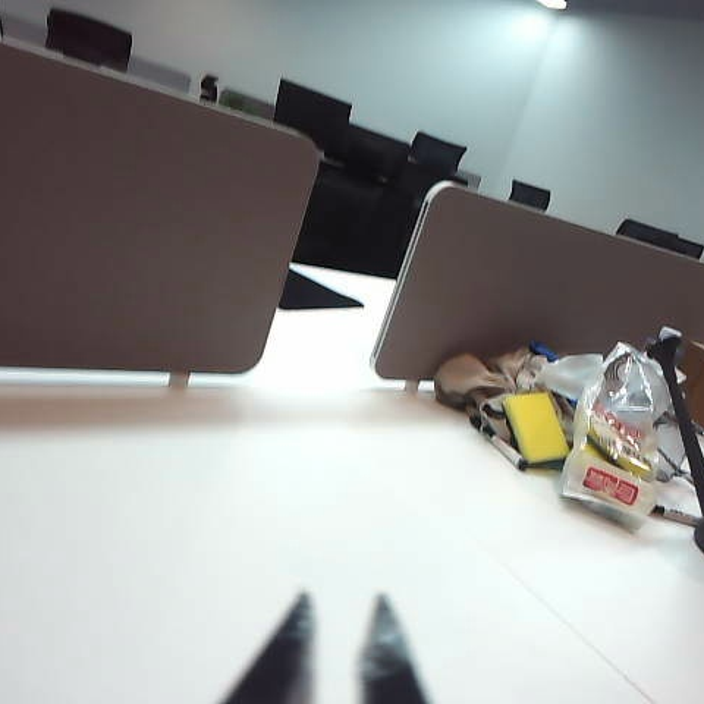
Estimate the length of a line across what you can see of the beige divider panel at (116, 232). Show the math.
Actual span ≈ 31.7 cm
Edge pixels: (111, 368), (122, 76)
Apparent span = √((122 - 111)² + (368 - 76)²) = 292 px
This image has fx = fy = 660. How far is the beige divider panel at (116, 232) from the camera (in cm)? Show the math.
Depth = focal length · actual span / apparent span = 660 · 31.7 / 292 = 71.7 cm
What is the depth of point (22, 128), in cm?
61.0
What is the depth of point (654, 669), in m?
0.62
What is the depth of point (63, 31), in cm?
276.4
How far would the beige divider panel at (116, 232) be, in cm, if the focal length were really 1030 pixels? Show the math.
Depth = focal length · actual span / apparent span = 1030 · 31.7 / 292 = 111.8 cm
